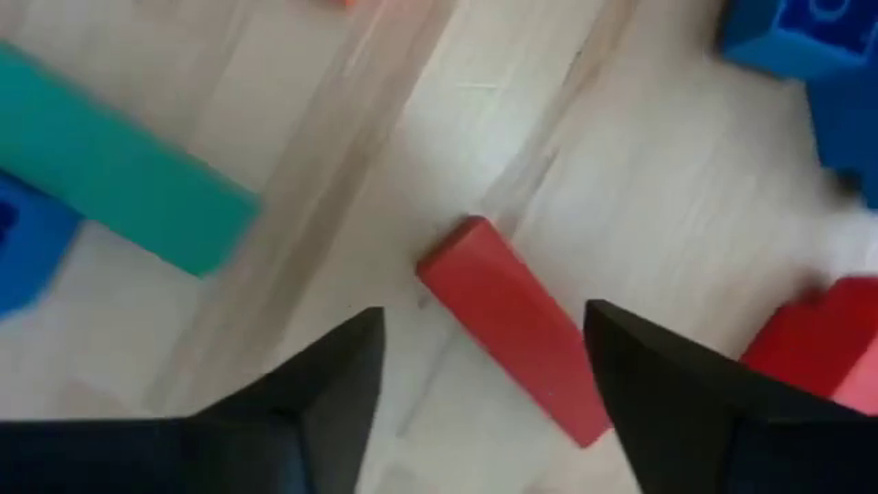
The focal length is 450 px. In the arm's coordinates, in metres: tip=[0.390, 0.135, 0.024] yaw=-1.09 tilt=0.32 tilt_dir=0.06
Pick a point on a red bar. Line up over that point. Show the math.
Red bar: pixel (515, 330)
Going straight down, the gripper lands at: (470, 310)
Error right in the picture ≈ 0.014 m
Error up in the picture ≈ -0.006 m
Picture right, in the arm's axes = (cos(yaw), sin(yaw)) = (cos(-1.09), sin(-1.09)) = (0.462, -0.887)
Picture up, in the arm's axes = (-sin(yaw), cos(yaw)) = (0.887, 0.462)
Move = error right × picture right + error up × picture up = 0.014 × (0.462, -0.887) + (-0.006) × (0.887, 0.462) = (0.001, -0.015) m
New position = tip + move = (0.390, 0.135) + (0.001, -0.015) = (0.391, 0.120) m
Length of the move = √(0.001² + (-0.015)²) = 0.015 m
Lined up to begin with (within 0.02 m)? 0.015 < 0.02, so yes
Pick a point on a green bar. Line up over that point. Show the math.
Green bar: pixel (117, 165)
Going straight down, the gripper lands at: (470, 310)
Error right in the picture ≈ -0.086 m
Error up in the picture ≈ 0.038 m
Picture right, in the arm's axes = (cos(yaw), sin(yaw)) = (cos(-1.09), sin(-1.09)) = (0.462, -0.887)
Picture up, in the arm's axes = (-sin(yaw), cos(yaw)) = (0.887, 0.462)
Move = error right × picture right + error up × picture up = -0.086 × (0.462, -0.887) + 0.038 × (0.887, 0.462) = (-0.006, 0.094) m
New position = tip + move = (0.390, 0.135) + (-0.006, 0.094) = (0.384, 0.229) m
Length of the move = √((-0.006)² + 0.094²) = 0.094 m
Lined up to begin with (within 0.02 m)? 0.094 ≥ 0.02, so no
